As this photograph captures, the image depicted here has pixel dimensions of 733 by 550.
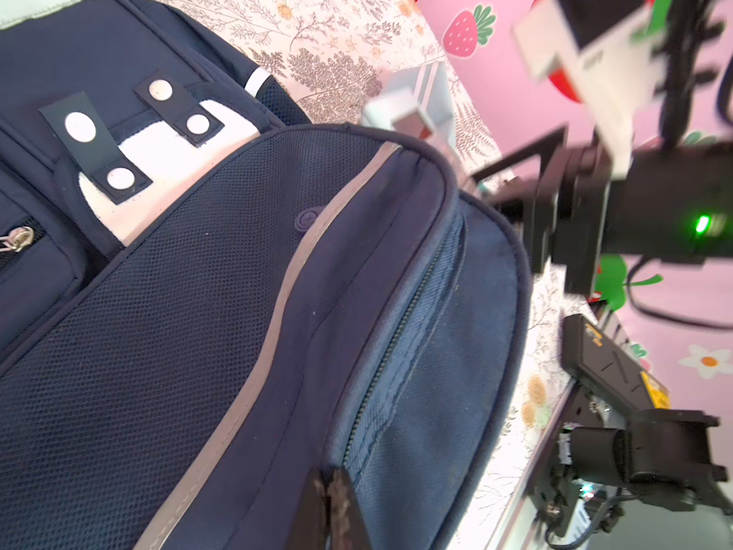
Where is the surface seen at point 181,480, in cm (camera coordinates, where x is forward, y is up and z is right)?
(13.1, -8.4, -8.1)

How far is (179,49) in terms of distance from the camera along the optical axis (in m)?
0.24

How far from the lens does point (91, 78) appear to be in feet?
0.67

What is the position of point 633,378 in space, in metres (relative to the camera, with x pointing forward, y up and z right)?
(0.577, -0.158, 0.428)

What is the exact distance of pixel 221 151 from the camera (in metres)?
0.22

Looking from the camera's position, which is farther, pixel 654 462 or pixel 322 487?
pixel 654 462

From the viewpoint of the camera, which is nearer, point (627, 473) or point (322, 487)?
point (322, 487)

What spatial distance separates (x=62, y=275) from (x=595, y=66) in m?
0.29

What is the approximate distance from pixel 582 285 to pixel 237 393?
0.638 feet

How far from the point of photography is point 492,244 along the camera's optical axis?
0.493ft

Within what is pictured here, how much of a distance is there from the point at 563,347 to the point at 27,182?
637 millimetres

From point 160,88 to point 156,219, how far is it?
0.335 feet

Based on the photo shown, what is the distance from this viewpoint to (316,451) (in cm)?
9.4

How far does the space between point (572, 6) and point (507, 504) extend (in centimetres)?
43.0

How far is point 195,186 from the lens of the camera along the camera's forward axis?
0.19 m

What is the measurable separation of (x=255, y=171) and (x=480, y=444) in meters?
0.18

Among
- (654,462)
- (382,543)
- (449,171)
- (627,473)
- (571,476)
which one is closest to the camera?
(382,543)

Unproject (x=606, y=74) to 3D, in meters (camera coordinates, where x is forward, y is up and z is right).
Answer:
(0.189, 0.094, 0.119)

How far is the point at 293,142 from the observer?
20.9 centimetres

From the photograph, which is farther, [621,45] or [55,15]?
[55,15]

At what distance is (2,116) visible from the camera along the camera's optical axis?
0.17 meters

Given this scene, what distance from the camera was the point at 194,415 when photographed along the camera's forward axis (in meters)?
0.14

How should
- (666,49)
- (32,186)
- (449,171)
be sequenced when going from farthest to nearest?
1. (666,49)
2. (32,186)
3. (449,171)
